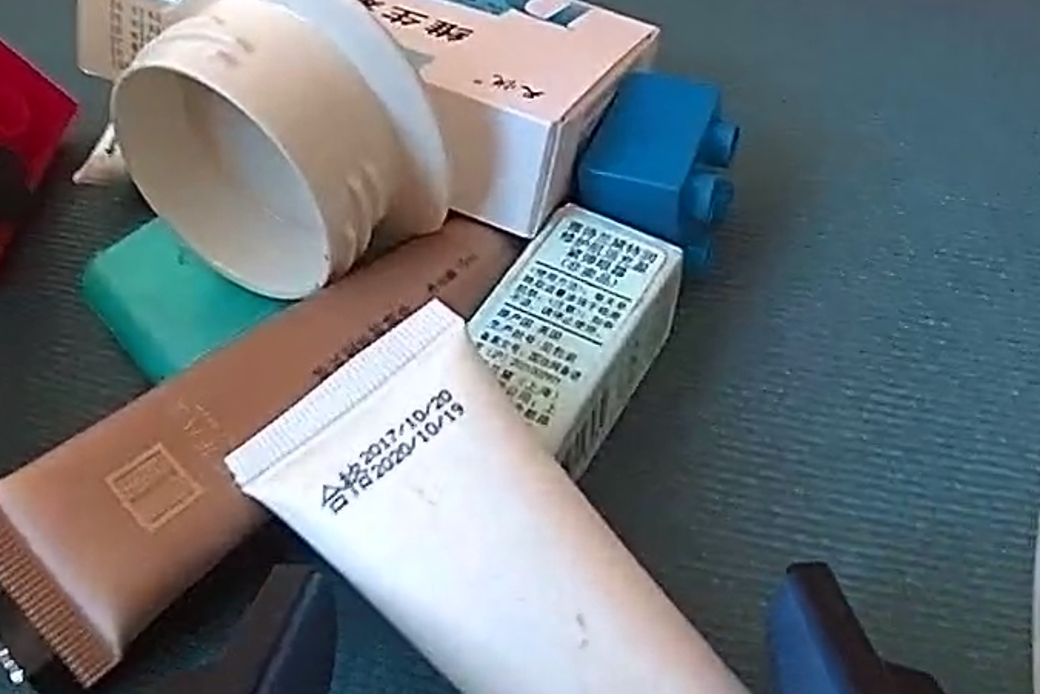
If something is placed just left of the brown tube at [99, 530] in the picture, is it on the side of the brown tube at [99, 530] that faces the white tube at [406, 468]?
No.
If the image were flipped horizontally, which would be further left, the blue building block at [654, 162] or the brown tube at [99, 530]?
The blue building block.
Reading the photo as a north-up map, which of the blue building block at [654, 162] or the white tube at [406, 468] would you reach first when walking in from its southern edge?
The white tube.
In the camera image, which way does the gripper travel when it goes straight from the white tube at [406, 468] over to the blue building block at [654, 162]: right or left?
Right.
